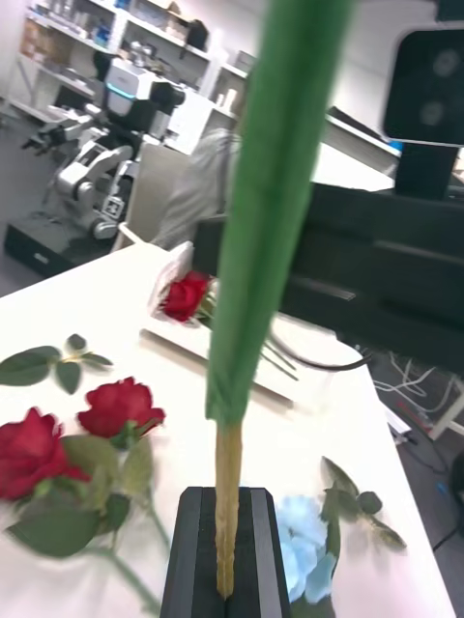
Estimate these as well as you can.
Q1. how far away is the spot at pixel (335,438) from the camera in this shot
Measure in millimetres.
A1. 655 mm or so.

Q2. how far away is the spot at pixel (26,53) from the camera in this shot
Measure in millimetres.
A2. 4793 mm or so.

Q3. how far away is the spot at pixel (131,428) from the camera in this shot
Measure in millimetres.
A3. 405 mm or so.

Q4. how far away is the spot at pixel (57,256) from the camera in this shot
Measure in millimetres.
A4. 2171 mm or so.

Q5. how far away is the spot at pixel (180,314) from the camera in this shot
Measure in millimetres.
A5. 746 mm or so.

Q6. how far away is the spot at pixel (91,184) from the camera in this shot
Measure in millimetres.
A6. 2143 mm or so.

